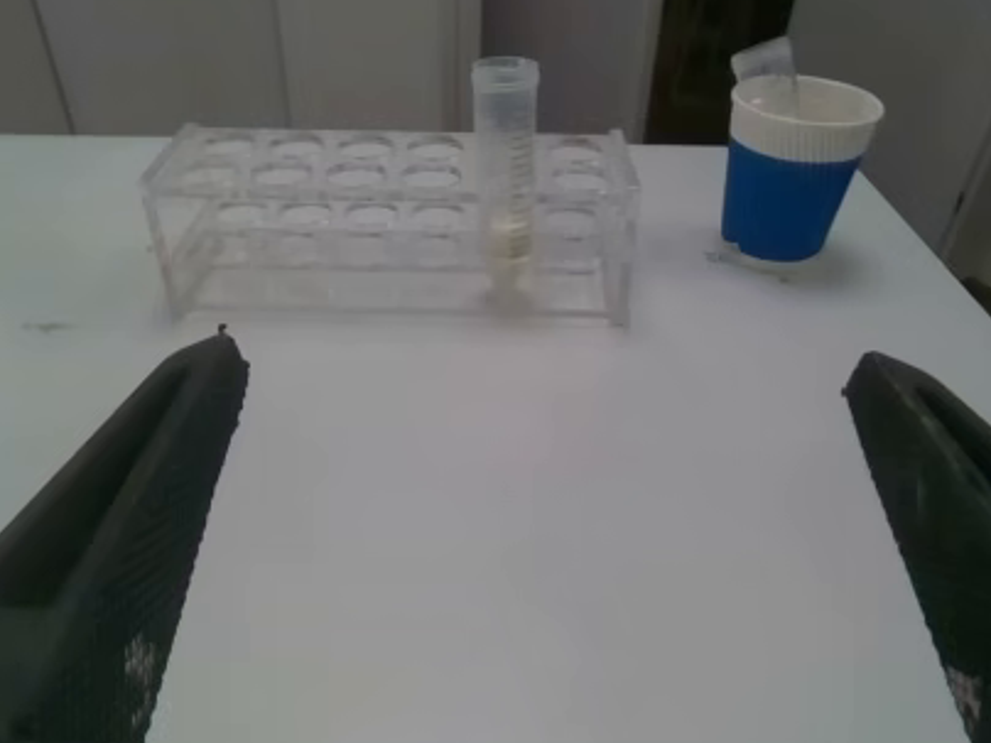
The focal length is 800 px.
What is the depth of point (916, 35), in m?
1.383
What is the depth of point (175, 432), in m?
0.097
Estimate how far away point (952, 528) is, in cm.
9.4
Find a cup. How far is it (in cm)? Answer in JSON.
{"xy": [805, 118], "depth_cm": 43.4}
